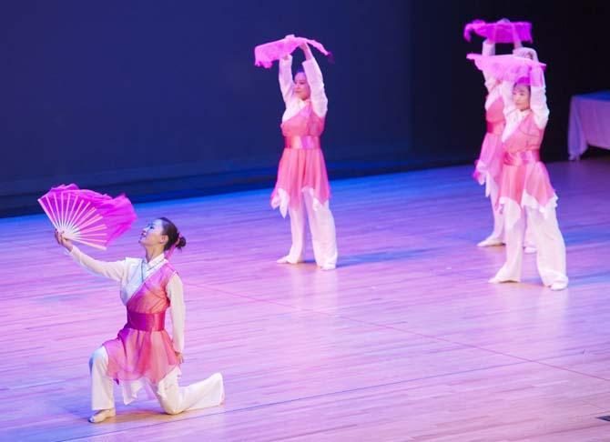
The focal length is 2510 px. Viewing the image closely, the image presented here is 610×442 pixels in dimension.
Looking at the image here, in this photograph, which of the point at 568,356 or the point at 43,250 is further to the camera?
the point at 43,250

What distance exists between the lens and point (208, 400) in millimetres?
9547

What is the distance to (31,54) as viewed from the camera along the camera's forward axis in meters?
21.1

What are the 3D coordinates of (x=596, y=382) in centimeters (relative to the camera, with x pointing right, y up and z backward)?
(115, -64, -991)

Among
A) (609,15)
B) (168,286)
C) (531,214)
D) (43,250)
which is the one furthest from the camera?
(609,15)

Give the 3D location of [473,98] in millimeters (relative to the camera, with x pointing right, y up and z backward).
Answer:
(1670, 1211, -24781)

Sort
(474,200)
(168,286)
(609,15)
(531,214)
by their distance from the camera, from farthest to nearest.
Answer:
1. (609,15)
2. (474,200)
3. (531,214)
4. (168,286)

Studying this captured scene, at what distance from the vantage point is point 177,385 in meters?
9.54

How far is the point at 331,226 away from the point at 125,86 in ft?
23.9

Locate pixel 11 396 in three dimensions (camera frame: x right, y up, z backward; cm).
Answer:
(-117, -70, -1001)

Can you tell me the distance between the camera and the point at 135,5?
2177cm

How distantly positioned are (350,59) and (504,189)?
34.0 feet

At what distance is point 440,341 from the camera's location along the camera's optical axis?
1133cm

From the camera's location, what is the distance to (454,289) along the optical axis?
13.5m

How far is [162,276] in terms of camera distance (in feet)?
30.1

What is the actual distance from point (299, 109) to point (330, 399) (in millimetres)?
5286

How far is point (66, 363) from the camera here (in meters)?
11.0

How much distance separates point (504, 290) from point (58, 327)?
2549 millimetres

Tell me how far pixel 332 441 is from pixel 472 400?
1.02 metres

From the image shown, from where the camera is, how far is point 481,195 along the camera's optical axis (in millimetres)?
20172

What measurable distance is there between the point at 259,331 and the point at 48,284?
113 inches

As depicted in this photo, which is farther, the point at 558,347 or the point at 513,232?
the point at 513,232

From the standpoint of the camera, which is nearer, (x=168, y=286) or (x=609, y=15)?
(x=168, y=286)
